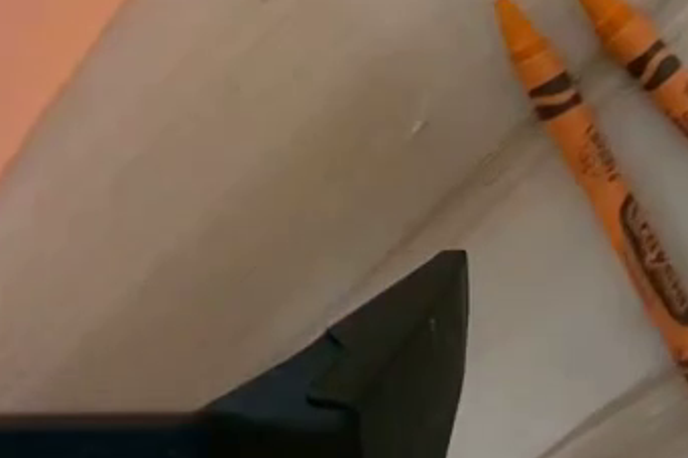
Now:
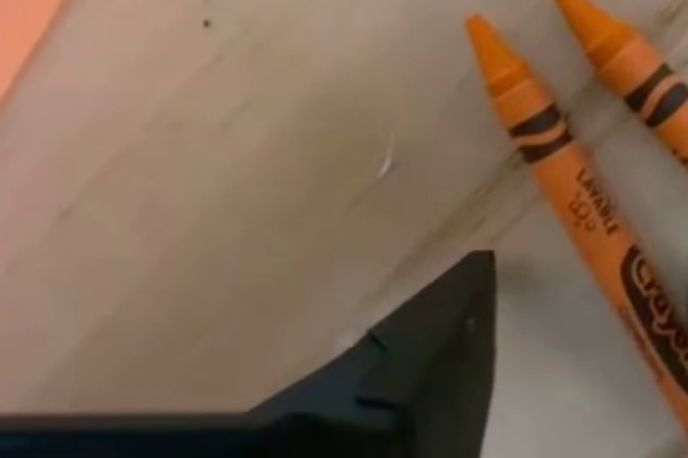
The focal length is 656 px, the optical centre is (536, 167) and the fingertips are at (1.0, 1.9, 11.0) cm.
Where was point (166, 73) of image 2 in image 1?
[227, 42]
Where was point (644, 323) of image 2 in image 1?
[638, 259]
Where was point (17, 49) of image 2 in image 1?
[95, 19]
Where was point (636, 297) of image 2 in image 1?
[631, 236]
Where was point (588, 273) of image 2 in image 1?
[591, 214]
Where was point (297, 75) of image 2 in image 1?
[343, 45]
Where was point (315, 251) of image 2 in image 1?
[352, 200]
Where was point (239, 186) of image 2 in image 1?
[285, 143]
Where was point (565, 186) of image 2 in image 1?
[575, 140]
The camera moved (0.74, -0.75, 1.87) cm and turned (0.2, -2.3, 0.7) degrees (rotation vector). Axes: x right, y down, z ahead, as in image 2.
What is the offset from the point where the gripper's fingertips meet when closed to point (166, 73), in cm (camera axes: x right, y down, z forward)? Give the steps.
Same point in image 1: (227, 42)
Lens distortion: small
Without the rotation = (227, 42) rotated by (-0.2, 2.3, -0.7) degrees = (257, 50)
Disparity in x = 257 - 166 = 91 px
Pixels from centre = 257 - 536 = -279 px
Depth = (focal length * move right - pixels from centre * move ahead) / disparity = (656 * 0.74 - (-279) * 1.87) / 91 = (485.44 - (-521.73)) / 91 = 1007.17 / 91 = 11.1 cm
Right of the camera = (x - centre x) * depth / focal length = (166 - 536) * 11.1 / 656 = -6.3 cm
Down from the camera = (y - centre y) * depth / focal length = (73 - 167) * 11.1 / 656 = -1.6 cm
From the fingertips = (right, down, depth) - fingertips = (-6.3, -1.6, 11.1) - (1.0, 1.9, 11.0) = (-7.3, -3.5, 0.1) cm
Would the fingertips close on that exact spot? no
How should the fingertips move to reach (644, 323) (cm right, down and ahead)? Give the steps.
Same point in image 1: (638, 259)
Lens distortion: small
Without the rotation = (638, 259) rotated by (-0.2, 2.3, -0.7) degrees = (666, 261)
Disparity in y = 261 - 323 = -62 px
Pixels from centre = 261 - 167 = 94 px
Depth = (focal length * move down - pixels from centre * move ahead) / disparity = (656 * (-0.75) - 94 * 1.87) / (-62) = (-492 - 175.78) / (-62) = -667.78 / (-62) = 10.8 cm
Right of the camera = (x - centre x) * depth / focal length = (644 - 536) * 10.8 / 656 = 1.8 cm
Down from the camera = (y - centre y) * depth / focal length = (323 - 167) * 10.8 / 656 = 2.6 cm
From the fingertips = (right, down, depth) - fingertips = (1.8, 2.6, 10.8) - (1.0, 1.9, 11.0) = (0.8, 0.7, -0.2) cm
Would the fingertips close on that exact spot? yes
